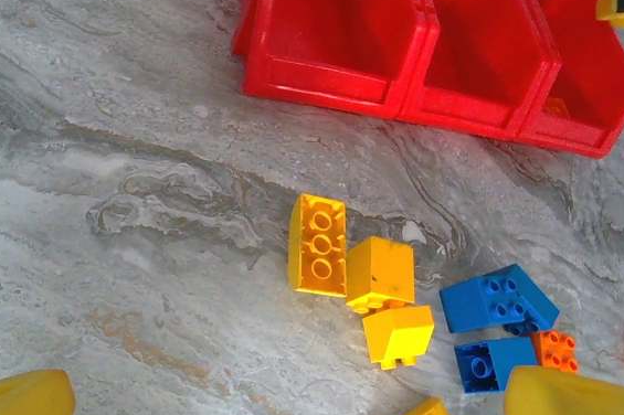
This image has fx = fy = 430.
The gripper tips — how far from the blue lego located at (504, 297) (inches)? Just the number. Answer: 9.8
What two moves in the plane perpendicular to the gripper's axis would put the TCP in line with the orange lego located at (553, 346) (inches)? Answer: right: 7.7 / down: 5.5
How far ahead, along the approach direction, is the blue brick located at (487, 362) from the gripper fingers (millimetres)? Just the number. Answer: 150
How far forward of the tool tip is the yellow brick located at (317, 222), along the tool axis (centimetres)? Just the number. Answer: 18.8
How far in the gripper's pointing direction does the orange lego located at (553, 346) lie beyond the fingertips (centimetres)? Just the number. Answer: 18.0
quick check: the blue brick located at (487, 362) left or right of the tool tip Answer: right
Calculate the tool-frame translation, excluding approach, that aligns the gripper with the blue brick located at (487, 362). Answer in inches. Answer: right: 5.2 / down: 5.0
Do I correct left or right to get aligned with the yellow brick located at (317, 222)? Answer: right
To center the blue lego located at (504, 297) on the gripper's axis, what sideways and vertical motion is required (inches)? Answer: right: 5.8 / down: 3.7
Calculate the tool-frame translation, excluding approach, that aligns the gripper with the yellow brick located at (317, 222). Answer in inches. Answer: right: 0.8 / down: 1.7
